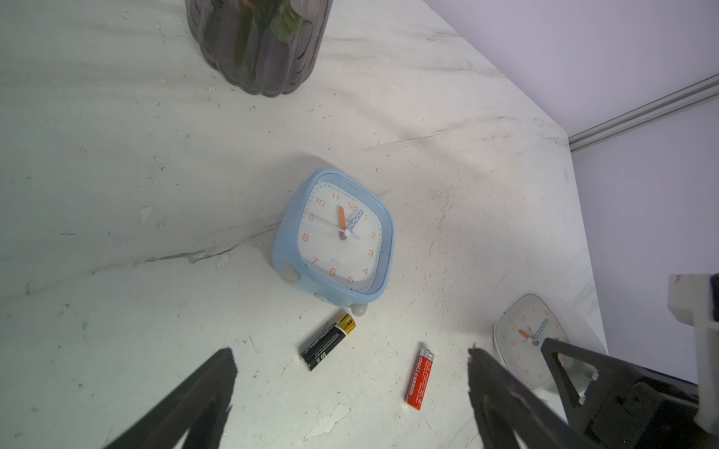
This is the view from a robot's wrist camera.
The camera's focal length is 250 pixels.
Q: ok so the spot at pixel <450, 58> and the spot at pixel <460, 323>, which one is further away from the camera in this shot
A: The spot at pixel <450, 58> is the more distant one.
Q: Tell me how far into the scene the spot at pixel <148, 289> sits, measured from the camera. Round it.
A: Estimated at 6 inches.
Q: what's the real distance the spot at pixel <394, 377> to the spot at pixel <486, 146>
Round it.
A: Roughly 14 inches in a straight line.
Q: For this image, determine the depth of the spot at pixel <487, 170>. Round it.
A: The spot at pixel <487, 170> sits about 16 inches away.
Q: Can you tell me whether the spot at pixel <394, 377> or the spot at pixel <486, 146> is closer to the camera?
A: Going with the spot at pixel <394, 377>.
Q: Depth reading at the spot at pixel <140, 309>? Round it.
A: The depth is 6 inches.
